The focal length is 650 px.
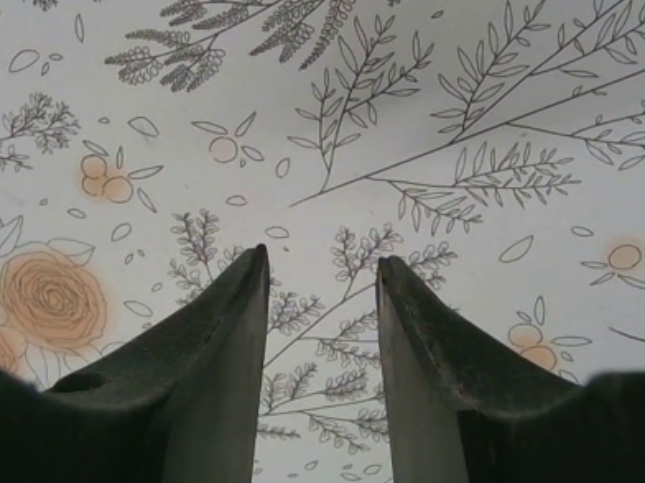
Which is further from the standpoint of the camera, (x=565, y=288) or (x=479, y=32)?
(x=565, y=288)

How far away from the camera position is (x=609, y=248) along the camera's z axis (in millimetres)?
179

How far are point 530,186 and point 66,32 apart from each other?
0.440 ft

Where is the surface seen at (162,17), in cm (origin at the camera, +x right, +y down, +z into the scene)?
(-4.3, -6.0, 16.8)

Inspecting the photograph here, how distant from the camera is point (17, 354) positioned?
233mm

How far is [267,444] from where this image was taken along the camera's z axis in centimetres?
23.3

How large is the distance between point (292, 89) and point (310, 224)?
0.040 m

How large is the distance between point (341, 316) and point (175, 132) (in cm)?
7.5

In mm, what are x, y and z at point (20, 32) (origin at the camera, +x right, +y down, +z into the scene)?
(-85, -59, 176)

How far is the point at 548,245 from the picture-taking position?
0.595ft

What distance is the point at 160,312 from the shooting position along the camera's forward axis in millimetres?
214

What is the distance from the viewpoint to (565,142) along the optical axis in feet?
0.548

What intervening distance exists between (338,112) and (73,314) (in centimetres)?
11.6

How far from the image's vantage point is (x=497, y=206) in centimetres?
17.8

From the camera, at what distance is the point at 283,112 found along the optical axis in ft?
0.576

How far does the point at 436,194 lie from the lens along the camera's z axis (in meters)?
0.180

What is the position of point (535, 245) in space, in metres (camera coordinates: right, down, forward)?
(0.060, 0.001, 0.182)

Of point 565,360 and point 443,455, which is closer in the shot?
point 443,455

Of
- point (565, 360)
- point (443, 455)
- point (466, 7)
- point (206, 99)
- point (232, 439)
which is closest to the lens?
point (443, 455)

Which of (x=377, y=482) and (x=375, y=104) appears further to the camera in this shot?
(x=377, y=482)

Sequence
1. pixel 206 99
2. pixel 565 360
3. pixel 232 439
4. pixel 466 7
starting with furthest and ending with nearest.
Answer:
pixel 565 360 → pixel 206 99 → pixel 466 7 → pixel 232 439

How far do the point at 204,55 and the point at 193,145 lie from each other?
27mm

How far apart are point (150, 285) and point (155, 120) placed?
56 mm
